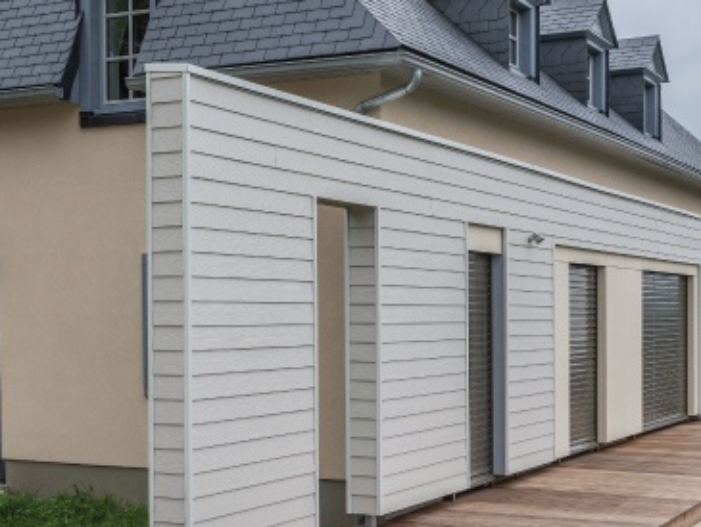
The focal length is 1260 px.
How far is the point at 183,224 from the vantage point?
21.7 ft

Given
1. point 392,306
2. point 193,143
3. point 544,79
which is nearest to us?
point 193,143

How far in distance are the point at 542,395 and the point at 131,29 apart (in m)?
5.27

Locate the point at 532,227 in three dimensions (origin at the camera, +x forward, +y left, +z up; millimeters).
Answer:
(11036, -1611, 310)

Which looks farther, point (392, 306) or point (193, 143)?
point (392, 306)

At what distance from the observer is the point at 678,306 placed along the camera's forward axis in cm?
1637

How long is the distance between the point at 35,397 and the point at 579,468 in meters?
5.13

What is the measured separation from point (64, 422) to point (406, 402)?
4.58 meters

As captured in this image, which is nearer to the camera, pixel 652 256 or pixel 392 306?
pixel 392 306

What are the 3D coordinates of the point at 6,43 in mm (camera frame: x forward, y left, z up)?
(12679, 3343, 2166)

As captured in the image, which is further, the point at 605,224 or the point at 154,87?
the point at 605,224

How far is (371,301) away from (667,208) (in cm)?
780

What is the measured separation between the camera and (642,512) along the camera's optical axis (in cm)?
925

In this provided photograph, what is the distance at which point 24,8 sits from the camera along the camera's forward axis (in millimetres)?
12986

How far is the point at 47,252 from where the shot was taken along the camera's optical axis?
40.3ft

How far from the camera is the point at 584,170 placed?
15633mm

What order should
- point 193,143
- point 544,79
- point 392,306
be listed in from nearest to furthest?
point 193,143 < point 392,306 < point 544,79

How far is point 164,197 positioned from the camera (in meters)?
6.73

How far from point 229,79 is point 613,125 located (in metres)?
11.3

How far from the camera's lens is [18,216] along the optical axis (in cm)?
1245

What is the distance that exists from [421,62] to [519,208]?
1.52 metres

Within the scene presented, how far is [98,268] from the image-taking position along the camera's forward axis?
12.0 m

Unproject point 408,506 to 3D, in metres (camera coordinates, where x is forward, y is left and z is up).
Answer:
(8.89, -0.41, -1.68)
